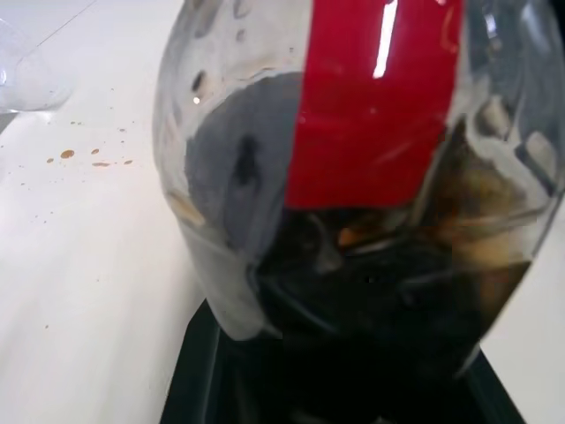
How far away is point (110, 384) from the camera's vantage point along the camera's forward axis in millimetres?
136

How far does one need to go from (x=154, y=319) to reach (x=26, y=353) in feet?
0.179

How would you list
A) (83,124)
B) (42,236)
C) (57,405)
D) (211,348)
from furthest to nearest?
(83,124) → (42,236) → (57,405) → (211,348)

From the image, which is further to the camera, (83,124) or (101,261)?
(83,124)

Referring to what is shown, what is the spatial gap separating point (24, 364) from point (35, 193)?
0.112 meters

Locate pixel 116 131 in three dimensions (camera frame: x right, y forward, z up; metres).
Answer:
(-0.121, 0.251, 0.060)

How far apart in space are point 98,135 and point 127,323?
0.516 ft

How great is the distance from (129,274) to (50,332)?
40 mm

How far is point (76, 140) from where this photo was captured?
0.247 meters

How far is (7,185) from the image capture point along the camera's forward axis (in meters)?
0.219

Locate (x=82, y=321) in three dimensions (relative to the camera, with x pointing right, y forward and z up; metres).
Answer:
(-0.090, 0.154, -0.049)

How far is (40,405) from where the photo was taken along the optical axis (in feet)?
0.434

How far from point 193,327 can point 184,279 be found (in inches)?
4.05

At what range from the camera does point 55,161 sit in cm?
23.2

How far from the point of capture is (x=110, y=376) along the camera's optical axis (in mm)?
138

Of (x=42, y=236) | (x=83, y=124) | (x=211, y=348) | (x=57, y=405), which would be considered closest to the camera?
(x=211, y=348)

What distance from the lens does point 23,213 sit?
20.1 centimetres

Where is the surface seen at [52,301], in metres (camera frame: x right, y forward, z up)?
(-0.108, 0.161, -0.042)

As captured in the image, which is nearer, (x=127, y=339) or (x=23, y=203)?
(x=127, y=339)

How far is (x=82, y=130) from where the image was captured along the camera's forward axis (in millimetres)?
255

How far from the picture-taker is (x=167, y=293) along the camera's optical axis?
0.531 feet

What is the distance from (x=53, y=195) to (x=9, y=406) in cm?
12.0
